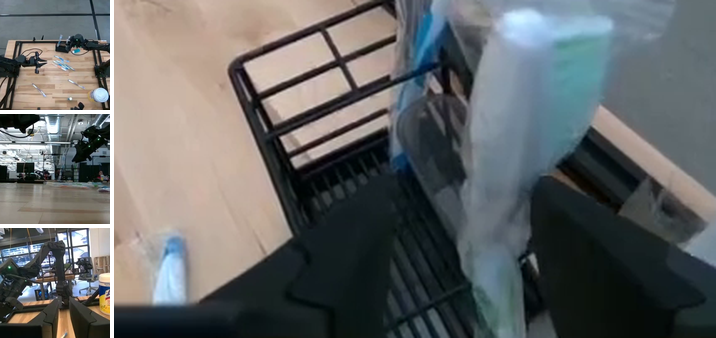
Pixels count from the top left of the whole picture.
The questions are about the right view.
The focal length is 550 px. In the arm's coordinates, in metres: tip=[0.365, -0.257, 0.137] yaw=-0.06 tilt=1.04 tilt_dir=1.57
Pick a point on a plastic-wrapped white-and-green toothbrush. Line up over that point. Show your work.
Plastic-wrapped white-and-green toothbrush: pixel (519, 102)
Going straight down, the gripper lands at: (463, 195)
Offset right in the image ≈ 0.011 m
Offset up in the image ≈ 0.007 m
Image right, in the arm's axes = (cos(yaw), sin(yaw)) = (cos(-0.06), sin(-0.06)) = (0.998, -0.060)
Image up, in the arm's axes = (-sin(yaw), cos(yaw)) = (0.060, 0.998)
Move = offset right * image right + offset up * image up = 0.011 * (0.998, -0.060) + 0.007 * (0.060, 0.998) = (0.011, 0.006) m
Target = tip + move = (0.365, -0.257) + (0.011, 0.006) = (0.376, -0.251) m
Distance to move = sqrt(0.011^2 + 0.006^2) = 0.013 m
Lined up to begin with (within 0.02 m)? 0.013 < 0.02, so yes
